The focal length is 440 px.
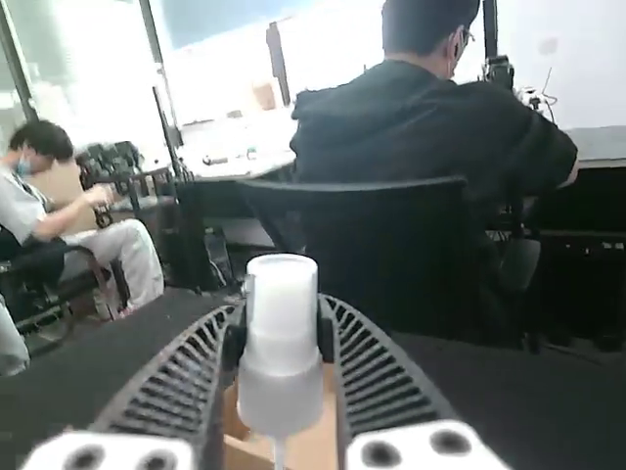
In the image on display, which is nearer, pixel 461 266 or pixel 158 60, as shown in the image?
pixel 461 266

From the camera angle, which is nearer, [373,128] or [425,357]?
[425,357]

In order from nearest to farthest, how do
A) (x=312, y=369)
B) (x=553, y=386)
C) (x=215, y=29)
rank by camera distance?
(x=312, y=369), (x=553, y=386), (x=215, y=29)

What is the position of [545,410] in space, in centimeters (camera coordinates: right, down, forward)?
(21.5, 16.2, 39.8)

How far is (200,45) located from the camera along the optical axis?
8.427 feet

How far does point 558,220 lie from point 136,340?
1252 mm

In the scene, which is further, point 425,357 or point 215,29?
point 215,29

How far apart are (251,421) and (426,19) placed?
79.4 centimetres

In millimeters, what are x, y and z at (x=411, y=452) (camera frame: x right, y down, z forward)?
(18, 37, 74)

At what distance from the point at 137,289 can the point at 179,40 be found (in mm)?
1526

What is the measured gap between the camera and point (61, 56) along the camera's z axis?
2.566m

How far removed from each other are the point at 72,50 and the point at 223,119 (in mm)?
975

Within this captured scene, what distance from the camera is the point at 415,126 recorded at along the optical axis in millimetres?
740

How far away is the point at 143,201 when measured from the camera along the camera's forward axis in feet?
7.256

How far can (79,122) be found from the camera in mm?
2719

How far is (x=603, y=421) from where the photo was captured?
14.86 inches

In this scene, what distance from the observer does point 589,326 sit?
1.416 meters

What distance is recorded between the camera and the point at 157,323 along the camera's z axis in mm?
673

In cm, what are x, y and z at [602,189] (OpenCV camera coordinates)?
(84.3, -11.7, 126.5)

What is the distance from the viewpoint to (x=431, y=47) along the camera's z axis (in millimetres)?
783

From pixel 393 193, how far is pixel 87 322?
1936 millimetres

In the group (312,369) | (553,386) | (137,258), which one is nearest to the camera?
(312,369)

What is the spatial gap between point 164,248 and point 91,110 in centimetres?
112.4
